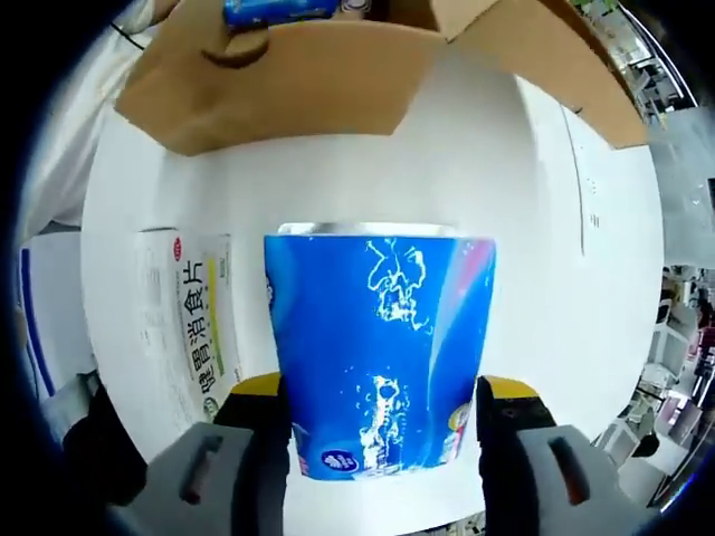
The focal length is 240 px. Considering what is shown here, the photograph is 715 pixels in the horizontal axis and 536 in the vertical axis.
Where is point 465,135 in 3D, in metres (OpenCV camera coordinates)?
(0.068, -0.106, 0.149)

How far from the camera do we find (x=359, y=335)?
0.083 metres

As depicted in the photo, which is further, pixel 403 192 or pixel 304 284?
pixel 403 192

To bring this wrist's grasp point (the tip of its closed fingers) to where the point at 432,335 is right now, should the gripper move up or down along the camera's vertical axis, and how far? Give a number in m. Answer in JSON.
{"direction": "up", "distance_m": 0.031}

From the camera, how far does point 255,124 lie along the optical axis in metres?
0.104

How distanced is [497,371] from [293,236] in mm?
190

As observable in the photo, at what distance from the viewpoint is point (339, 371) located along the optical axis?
8.4 cm

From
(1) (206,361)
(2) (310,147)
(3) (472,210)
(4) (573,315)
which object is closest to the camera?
(1) (206,361)

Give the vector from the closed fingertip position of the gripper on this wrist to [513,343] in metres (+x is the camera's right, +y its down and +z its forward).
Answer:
(0.106, 0.005, 0.044)

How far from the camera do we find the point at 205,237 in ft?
0.333

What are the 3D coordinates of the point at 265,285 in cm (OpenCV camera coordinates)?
(-7.1, 0.8, 13.9)

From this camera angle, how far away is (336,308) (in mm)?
81

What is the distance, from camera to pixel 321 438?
8.9 centimetres

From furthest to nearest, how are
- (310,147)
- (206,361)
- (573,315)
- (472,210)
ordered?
(573,315), (472,210), (310,147), (206,361)

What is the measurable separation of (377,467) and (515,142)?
0.258 meters

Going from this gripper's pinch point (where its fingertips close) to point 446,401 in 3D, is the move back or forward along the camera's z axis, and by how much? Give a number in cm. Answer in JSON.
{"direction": "back", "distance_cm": 3.5}

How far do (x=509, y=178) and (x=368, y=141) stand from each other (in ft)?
0.380

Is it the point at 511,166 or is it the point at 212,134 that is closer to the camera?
the point at 212,134

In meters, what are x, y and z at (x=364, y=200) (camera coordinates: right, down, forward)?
(-0.007, -0.046, 0.143)

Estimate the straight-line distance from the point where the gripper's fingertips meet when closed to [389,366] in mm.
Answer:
47

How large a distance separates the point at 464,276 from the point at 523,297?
12.2cm

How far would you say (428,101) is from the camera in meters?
0.143

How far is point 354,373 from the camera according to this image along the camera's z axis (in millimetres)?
85

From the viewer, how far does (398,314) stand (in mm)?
83

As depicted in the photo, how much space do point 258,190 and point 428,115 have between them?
132mm

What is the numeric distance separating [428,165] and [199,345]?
0.588 feet

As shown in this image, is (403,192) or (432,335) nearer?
(432,335)
